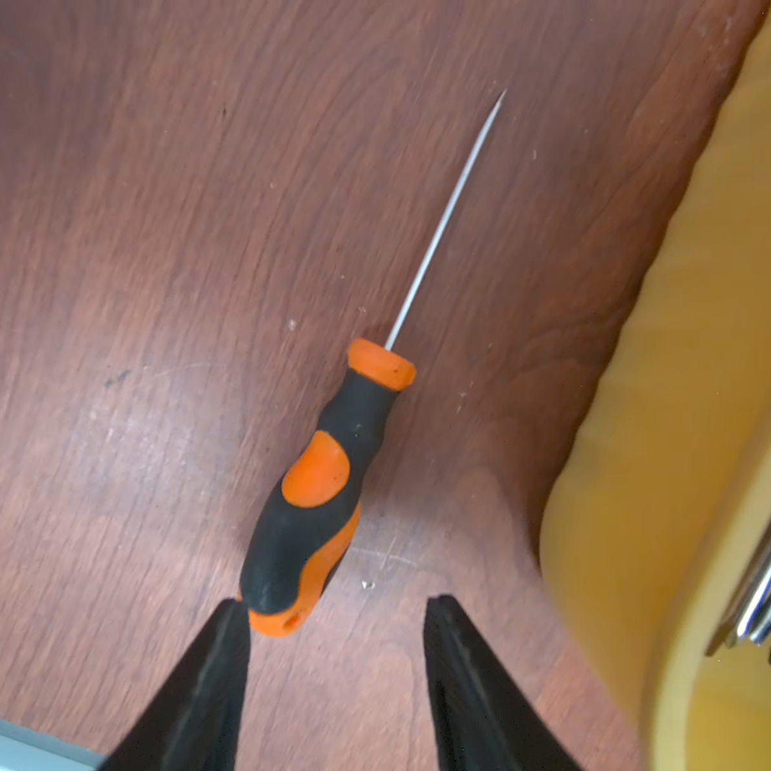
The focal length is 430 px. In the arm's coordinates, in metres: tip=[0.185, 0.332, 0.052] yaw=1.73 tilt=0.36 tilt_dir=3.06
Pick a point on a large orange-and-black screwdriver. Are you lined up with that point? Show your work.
Large orange-and-black screwdriver: at (307, 520)
Spot straight below the gripper: (336, 559)
Offset right in the image ≈ -0.008 m
Offset up in the image ≈ 0.011 m
Image right, in the arm's axes = (cos(yaw), sin(yaw)) = (cos(1.73), sin(1.73)) = (-0.159, 0.987)
Image up, in the arm's axes = (-sin(yaw), cos(yaw)) = (-0.987, -0.159)
Move = offset right × image right + offset up × image up = -0.008 × (-0.159, 0.987) + 0.011 × (-0.987, -0.159) = (-0.010, -0.010) m
Target = tip + move = (0.185, 0.332) + (-0.010, -0.010) = (0.175, 0.322) m
Distance to move = √((-0.010)² + (-0.010)²) = 0.014 m
Lined up (within 0.02 m)? 0.014 < 0.02, so yes
